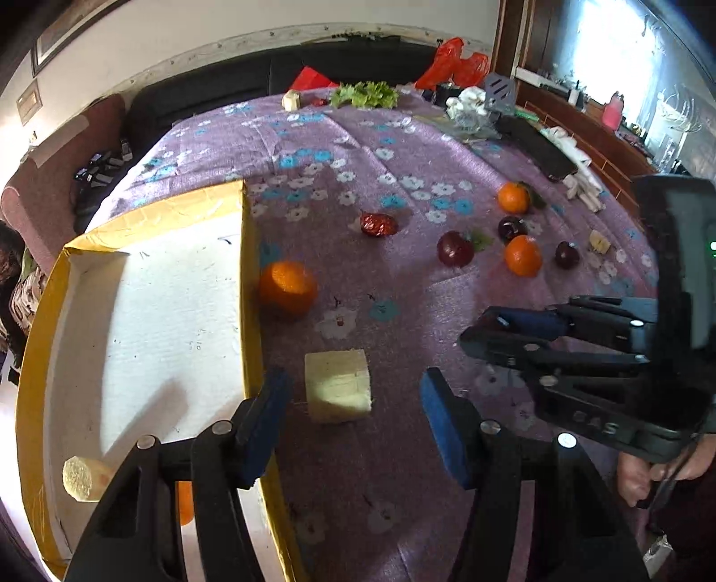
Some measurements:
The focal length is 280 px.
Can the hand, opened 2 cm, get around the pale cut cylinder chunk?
Nope.

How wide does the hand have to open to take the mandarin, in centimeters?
3.6 cm.

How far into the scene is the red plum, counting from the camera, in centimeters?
19.3 cm.

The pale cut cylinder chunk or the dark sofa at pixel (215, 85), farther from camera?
The dark sofa.

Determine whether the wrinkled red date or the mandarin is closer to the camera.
The mandarin.

